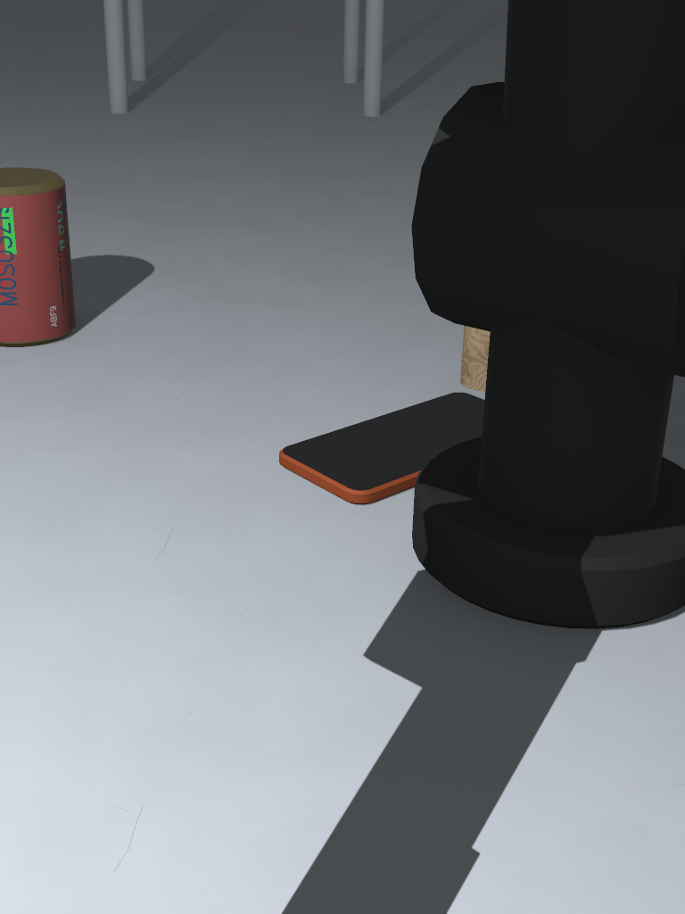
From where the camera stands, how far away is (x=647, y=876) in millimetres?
374

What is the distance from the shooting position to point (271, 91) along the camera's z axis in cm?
200.2

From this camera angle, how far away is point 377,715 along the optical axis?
44.7cm

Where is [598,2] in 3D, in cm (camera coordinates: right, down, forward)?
(9.2, -16.3, 42.1)

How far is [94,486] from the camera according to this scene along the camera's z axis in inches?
24.37

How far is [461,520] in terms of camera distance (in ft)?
1.70

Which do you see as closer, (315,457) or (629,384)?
(629,384)

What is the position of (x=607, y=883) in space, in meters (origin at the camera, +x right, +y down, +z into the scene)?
(0.084, 0.135, 0.372)

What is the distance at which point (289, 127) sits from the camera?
167.2cm

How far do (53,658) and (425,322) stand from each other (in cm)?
47.8

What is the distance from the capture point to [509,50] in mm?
461

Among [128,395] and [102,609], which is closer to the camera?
[102,609]

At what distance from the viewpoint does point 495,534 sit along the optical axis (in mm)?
507

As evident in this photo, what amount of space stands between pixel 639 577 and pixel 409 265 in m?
0.58

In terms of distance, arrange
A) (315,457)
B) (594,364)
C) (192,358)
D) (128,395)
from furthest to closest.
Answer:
(192,358)
(128,395)
(315,457)
(594,364)

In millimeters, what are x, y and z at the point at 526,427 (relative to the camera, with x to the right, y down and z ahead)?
(79, -12, 504)

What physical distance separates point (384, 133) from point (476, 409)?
1.03m

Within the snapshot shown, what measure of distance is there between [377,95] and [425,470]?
4.332 feet

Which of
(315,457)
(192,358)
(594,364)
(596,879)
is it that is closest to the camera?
(596,879)

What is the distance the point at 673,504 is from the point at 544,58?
210mm

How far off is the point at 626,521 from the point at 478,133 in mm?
180

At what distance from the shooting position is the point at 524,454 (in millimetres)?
509

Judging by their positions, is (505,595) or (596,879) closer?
(596,879)
